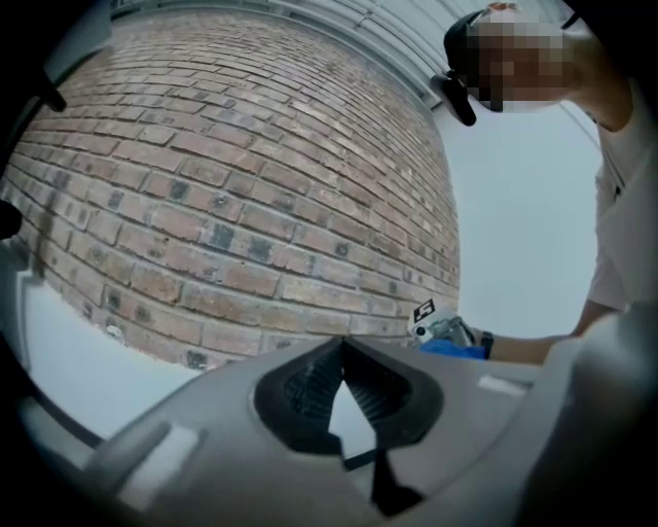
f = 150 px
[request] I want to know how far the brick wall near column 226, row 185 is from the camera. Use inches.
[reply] 9.9 in
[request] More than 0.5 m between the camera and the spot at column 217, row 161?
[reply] no
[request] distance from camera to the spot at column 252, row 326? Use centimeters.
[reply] 25.3 cm
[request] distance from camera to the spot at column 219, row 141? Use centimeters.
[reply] 24.1 cm
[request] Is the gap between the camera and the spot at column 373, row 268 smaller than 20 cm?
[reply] no
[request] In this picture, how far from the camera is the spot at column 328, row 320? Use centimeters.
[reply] 32.6 cm
